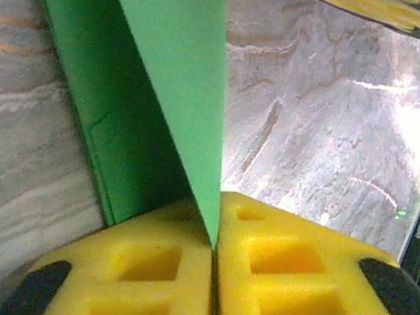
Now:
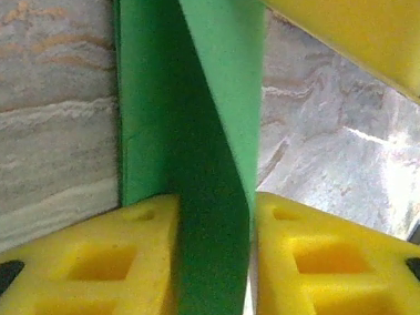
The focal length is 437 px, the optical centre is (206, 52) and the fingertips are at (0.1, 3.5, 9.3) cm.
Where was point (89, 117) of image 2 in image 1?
[32, 108]
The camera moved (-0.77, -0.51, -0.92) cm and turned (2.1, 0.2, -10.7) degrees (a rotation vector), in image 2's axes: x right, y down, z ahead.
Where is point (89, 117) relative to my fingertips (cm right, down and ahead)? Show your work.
In image 1: (32, 108)
Lens distortion: small
Without the rotation = (32, 108) rotated by (-2.1, -0.2, 10.7) degrees = (21, 91)
Parallax in x = 21 - 89 = -68 px
Pixels from centre = 21 - 206 = -185 px
Depth = (focal length × move right - pixels from centre × move ahead) / parallax = (437 × (-0.77) - (-185) × (-0.92)) / (-68) = (-336.49 - 170.2) / (-68) = -506.69 / (-68) = 7.5 cm
Right of the camera = (x - centre x) × depth / focal length = (89 - 206) × 7.5 / 437 = -2.0 cm
Down from the camera = (y - centre y) × depth / focal length = (117 - 52) × 7.5 / 437 = 1.1 cm
Offset = (right, down, depth) - fingertips = (-2.0, 1.1, 7.5) - (0.1, 3.5, 9.3) = (-2.1, -2.4, -1.8) cm
If I closed now, would that point be between the fingertips? no
